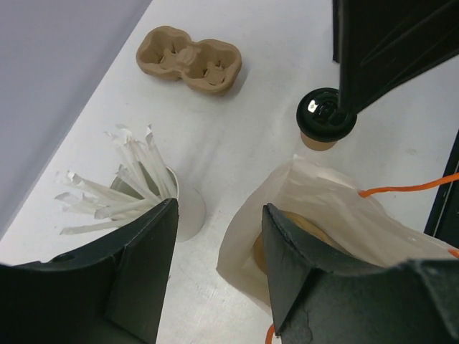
sideways move needed to align with the black lid @ (x=320, y=121) (centimetres)? Leave out the unit. Use signs: + is right.
+13.8
Given the gripper's current pointing direction, how far ahead of the fingertips is the black lid @ (x=320, y=121) (centimetres)? Leave out the unit.
24.4
